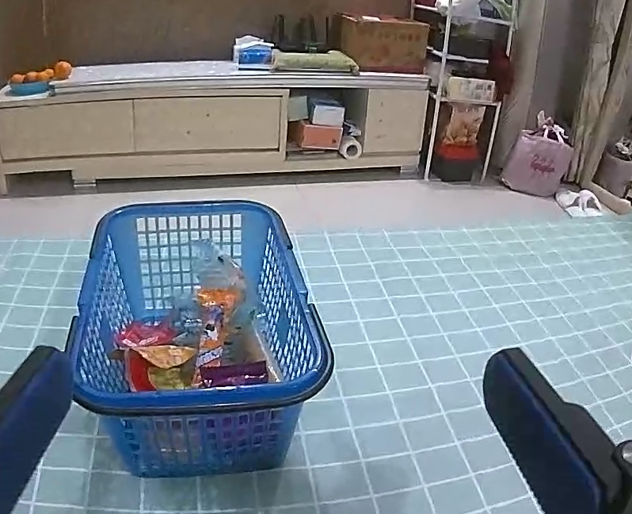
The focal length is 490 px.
What's the distance to the point at (463, 358) from the camera position?
A. 101 cm
B. 26 cm
C. 52 cm
C.
Depth of the point at (614, 428) from the viewer?
A. 11 cm
B. 6 cm
C. 43 cm
D. 22 cm
C.
At what distance from the camera does the point at (7, 220) appear?
A. 607 cm
B. 298 cm
C. 1236 cm
D. 146 cm
D.
Camera-to-point at (561, 23) range?
A. 303 cm
B. 175 cm
B.
I'm trying to figure out if the point at (0, 112) or the point at (591, 304) is closer to the camera. Which?
A. the point at (0, 112)
B. the point at (591, 304)
B.
does the point at (9, 489) sit further than 10 cm away from the lens
A. Yes
B. No
B.
